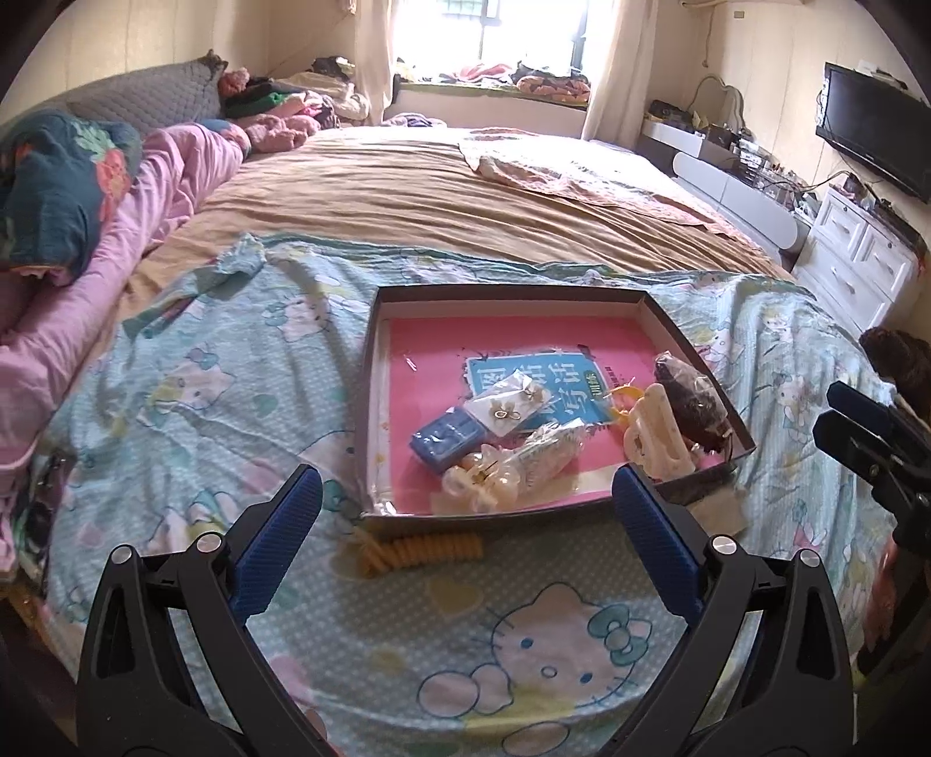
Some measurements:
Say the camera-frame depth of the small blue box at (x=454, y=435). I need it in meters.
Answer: 0.233 m
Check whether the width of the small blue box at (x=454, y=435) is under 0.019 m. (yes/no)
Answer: no
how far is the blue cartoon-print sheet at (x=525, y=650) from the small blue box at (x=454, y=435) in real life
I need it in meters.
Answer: 0.145 m
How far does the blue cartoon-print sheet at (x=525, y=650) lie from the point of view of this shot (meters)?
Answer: 0.155 m
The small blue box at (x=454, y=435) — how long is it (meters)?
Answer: 0.045 m
